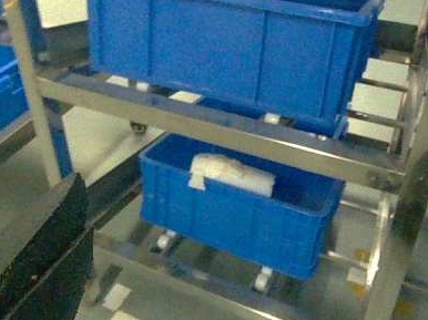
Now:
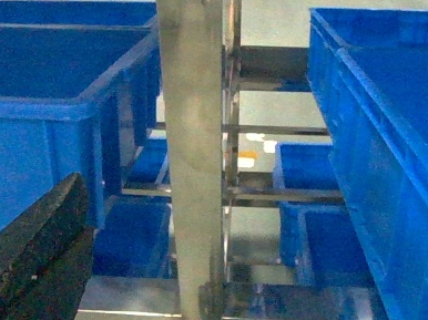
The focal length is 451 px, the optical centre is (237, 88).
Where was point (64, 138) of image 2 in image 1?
[342, 39]
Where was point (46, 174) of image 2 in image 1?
[322, 62]
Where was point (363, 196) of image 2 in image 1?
out of view
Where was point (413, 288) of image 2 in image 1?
out of view
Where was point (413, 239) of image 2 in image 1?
out of view
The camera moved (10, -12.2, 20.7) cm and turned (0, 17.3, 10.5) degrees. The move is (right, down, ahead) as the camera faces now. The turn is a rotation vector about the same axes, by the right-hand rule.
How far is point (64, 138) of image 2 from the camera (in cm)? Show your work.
Same point in image 1: (342, 39)
Lens distortion: small
With the camera's turn undone = (342, 39) rotated by (0, -17.3, -10.5) degrees = (194, 34)
Disparity in x = 194 - 64 = 130 px
Pixels from centre = 194 - 237 = -43 px
Depth = (focal length * move right - pixels from centre * move ahead) / disparity = (451 * 10 - (-43) * 20.7) / 130 = (4510 - (-890.1)) / 130 = 5400.1 / 130 = 41.5 cm
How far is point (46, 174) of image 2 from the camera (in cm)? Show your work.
Same point in image 1: (322, 62)
Lens distortion: small
With the camera's turn undone = (322, 62) rotated by (0, -17.3, -10.5) degrees = (179, 60)
Disparity in x = 179 - 46 = 133 px
Pixels from centre = 179 - 237 = -58 px
Depth = (focal length * move right - pixels from centre * move ahead) / disparity = (451 * 10 - (-58) * 20.7) / 133 = (4510 - (-1200.6)) / 133 = 5710.6 / 133 = 42.9 cm
